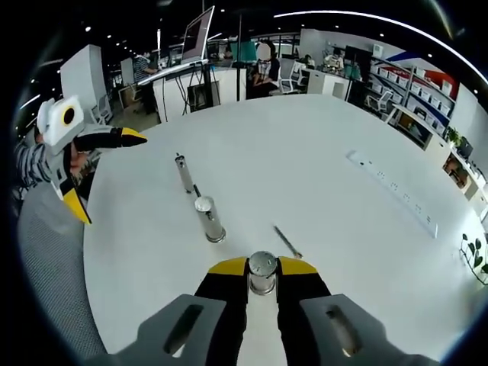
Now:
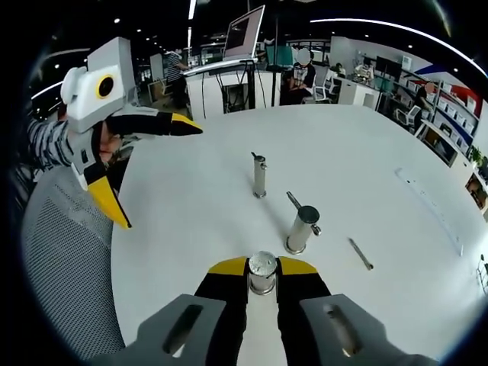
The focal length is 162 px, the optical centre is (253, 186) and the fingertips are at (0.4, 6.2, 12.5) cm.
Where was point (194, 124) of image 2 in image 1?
[140, 135]
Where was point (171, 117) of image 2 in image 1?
[121, 131]
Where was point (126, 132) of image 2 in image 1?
[88, 148]
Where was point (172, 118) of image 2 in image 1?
[122, 133]
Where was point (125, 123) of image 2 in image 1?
[87, 142]
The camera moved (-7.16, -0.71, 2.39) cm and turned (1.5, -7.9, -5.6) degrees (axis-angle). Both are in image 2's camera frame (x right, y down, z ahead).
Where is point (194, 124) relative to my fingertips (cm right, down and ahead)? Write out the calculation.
Match in image 1: (140, 135)
Lens distortion: too large to triangulate
Depth ≈ 19.7 cm
Right of the camera ≈ -8.1 cm
Down from the camera ≈ -8.3 cm
Offset = (right, down, depth) - fingertips = (-8.1, -8.3, 19.7) - (0.4, 6.2, 12.5) = (-8.5, -14.5, 7.2) cm
If I closed now, would that point be between the fingertips? no
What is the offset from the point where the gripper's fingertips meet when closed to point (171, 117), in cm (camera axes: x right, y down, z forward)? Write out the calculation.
Match in image 1: (121, 131)
Lens distortion: too large to triangulate
Depth ≈ 17.8 cm
Right of the camera ≈ -10.8 cm
Down from the camera ≈ -9.1 cm
Offset = (right, down, depth) - fingertips = (-10.8, -9.1, 17.8) - (0.4, 6.2, 12.5) = (-11.2, -15.3, 5.3) cm
If I closed now, would that point be between the fingertips? no
